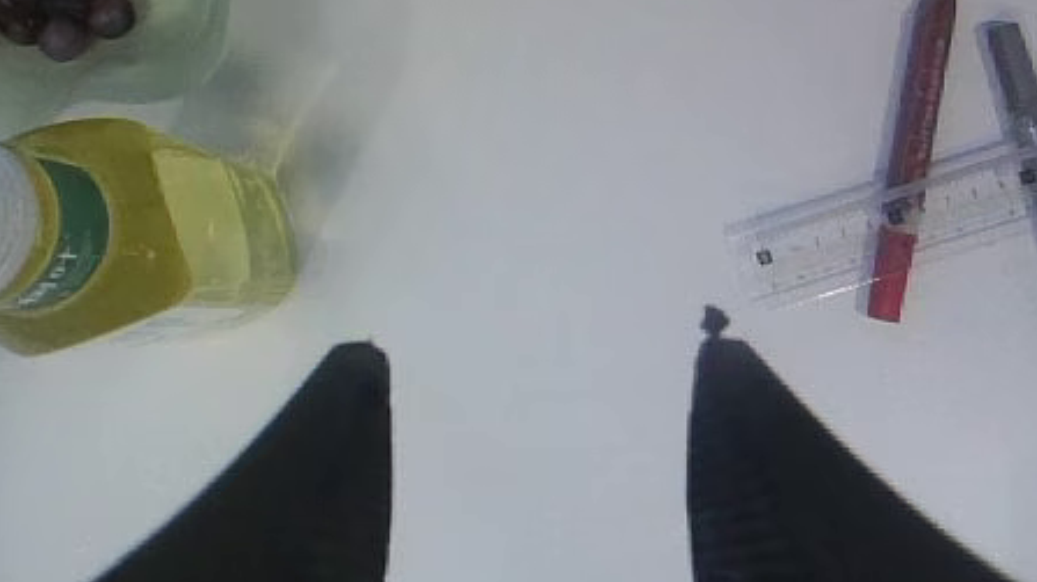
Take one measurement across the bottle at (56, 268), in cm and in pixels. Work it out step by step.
Physical span ≈ 6.0 cm
Opposite edges: (50, 126), (60, 346)
Apparent span = √((60 - 50)² + (346 - 126)²) = 220 px
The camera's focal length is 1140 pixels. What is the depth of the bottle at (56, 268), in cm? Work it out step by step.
Depth = focal length × physical span / apparent span = 1140 × 6.0 / 220 = 31.1 cm
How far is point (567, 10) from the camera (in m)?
0.455
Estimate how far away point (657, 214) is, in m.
0.441
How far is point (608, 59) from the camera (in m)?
0.451
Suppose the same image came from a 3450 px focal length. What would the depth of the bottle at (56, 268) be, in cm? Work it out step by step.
Depth = focal length × physical span / apparent span = 3450 × 6.0 / 220 = 94.1 cm
